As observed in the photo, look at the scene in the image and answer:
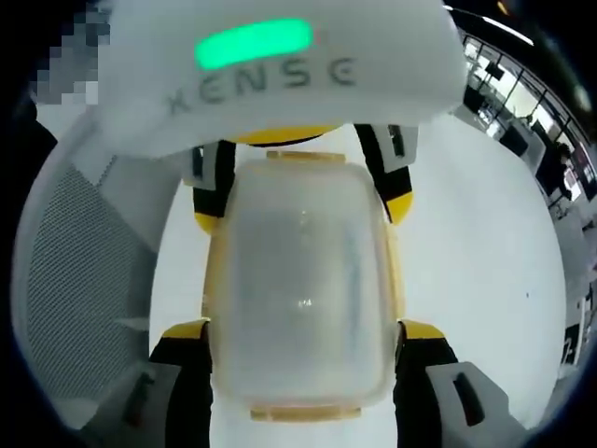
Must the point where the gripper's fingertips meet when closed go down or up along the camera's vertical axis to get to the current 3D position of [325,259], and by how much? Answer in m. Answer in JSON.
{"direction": "up", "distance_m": 0.030}

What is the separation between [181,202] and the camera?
0.21 meters

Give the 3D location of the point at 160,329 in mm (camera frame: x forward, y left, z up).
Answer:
(144, 142, -101)

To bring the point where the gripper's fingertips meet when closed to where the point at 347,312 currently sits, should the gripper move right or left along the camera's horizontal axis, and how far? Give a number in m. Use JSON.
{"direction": "right", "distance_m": 0.027}

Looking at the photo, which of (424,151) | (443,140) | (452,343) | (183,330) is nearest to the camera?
(183,330)

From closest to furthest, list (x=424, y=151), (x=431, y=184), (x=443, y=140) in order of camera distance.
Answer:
(x=431, y=184)
(x=424, y=151)
(x=443, y=140)

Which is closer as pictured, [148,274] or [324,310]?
[324,310]

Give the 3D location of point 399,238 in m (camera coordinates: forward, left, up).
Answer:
(0.202, -0.110, -0.009)

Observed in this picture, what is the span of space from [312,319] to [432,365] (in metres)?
0.10

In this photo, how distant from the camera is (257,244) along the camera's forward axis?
171 millimetres

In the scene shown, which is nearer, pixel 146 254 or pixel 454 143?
pixel 146 254

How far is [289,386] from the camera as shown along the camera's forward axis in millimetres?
123

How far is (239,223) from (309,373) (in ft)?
0.47

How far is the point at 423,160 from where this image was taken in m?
0.27

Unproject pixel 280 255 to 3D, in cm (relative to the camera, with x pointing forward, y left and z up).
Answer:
(16.9, 1.8, -2.2)

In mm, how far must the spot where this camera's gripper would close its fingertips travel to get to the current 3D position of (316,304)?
27

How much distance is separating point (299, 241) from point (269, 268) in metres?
0.04

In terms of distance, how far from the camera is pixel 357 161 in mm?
245

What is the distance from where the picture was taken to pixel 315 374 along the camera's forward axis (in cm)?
12.9

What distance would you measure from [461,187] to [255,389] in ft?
1.29

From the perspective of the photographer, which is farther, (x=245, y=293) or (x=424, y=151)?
(x=424, y=151)

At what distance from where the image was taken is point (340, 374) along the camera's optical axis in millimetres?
129

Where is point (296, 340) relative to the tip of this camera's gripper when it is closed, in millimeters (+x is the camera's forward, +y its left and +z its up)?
(14, 15, -33)

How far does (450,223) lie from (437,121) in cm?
31.2

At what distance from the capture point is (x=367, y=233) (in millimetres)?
179

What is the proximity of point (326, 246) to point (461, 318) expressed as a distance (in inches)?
7.66

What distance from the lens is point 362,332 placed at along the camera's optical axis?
14.5 centimetres
